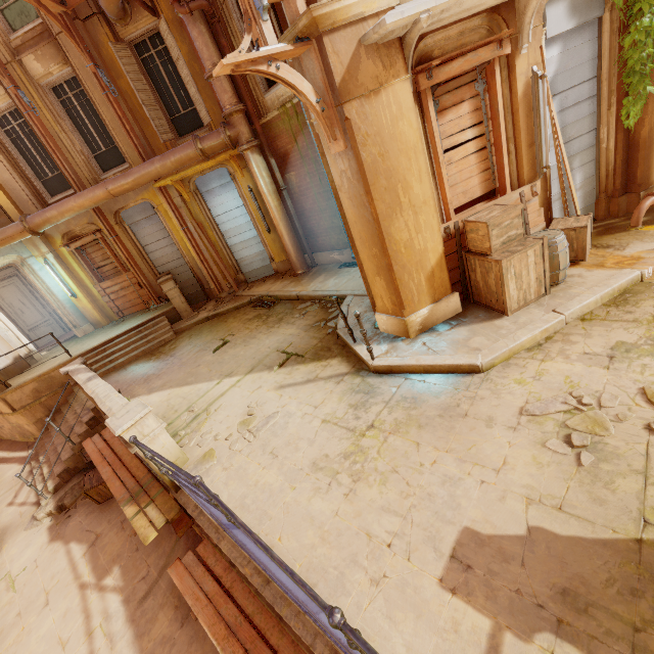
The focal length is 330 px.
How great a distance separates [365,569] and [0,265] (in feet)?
49.1

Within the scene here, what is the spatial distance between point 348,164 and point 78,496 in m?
10.00

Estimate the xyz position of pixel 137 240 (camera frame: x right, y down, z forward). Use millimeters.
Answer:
(-6884, -3136, 11875)

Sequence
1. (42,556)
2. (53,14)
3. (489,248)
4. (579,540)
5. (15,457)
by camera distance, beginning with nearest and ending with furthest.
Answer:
(579,540) → (489,248) → (42,556) → (53,14) → (15,457)

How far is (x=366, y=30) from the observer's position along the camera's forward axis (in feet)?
12.8

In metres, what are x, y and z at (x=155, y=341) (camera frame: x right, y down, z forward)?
(-5.63, 0.49, 10.75)

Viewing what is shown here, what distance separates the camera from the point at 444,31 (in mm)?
4508

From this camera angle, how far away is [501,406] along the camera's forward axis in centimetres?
405

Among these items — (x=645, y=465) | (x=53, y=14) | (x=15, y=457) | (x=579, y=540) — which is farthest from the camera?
(x=15, y=457)

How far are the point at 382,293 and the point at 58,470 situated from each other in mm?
9470

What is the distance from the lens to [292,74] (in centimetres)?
389

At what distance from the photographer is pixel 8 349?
11.3 meters

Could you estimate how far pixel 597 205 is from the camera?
22.0 feet

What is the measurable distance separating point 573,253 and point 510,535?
5.05m

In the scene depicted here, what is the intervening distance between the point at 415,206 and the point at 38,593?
10.5m

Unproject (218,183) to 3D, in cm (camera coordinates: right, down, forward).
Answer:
(-363, -479, 1091)

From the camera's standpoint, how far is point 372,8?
382cm

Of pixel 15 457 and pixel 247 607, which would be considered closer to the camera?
pixel 247 607

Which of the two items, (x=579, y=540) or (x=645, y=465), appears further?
(x=645, y=465)

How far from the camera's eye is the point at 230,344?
8.70 metres

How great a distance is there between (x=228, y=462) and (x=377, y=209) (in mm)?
4359

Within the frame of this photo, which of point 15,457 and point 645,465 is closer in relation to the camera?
point 645,465

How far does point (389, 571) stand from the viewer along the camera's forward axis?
2.98 metres
